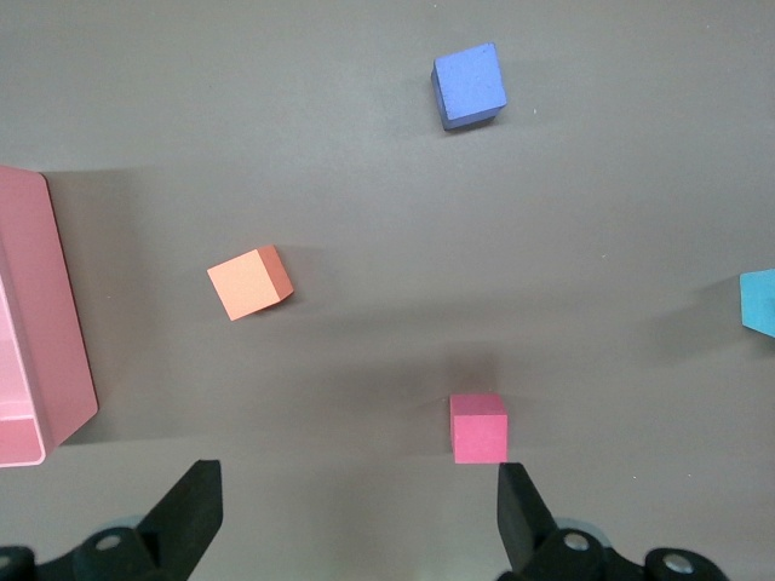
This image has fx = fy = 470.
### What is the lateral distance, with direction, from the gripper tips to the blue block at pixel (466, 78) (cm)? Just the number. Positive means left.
-8.2

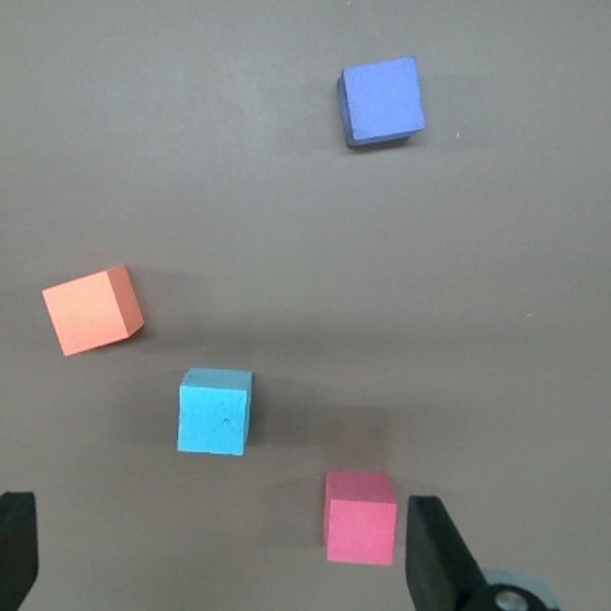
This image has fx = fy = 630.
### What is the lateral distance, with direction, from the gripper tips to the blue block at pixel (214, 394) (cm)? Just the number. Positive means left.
+3.3

